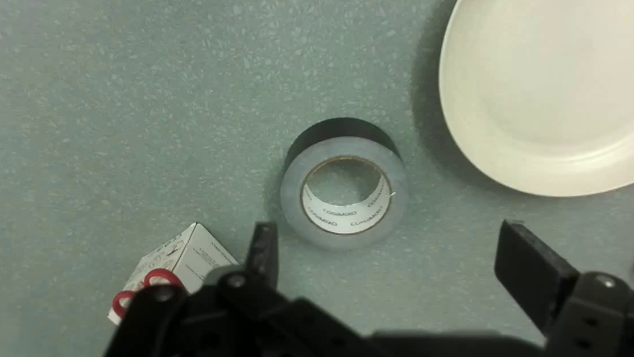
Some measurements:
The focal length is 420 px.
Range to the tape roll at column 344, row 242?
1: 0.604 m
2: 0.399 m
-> 2: 0.399 m
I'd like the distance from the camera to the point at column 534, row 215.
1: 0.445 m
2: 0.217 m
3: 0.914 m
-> 1: 0.445 m
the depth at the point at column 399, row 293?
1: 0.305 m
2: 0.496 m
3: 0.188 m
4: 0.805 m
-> 2: 0.496 m
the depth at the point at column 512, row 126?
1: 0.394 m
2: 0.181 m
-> 1: 0.394 m
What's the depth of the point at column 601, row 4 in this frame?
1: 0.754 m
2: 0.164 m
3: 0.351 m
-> 3: 0.351 m
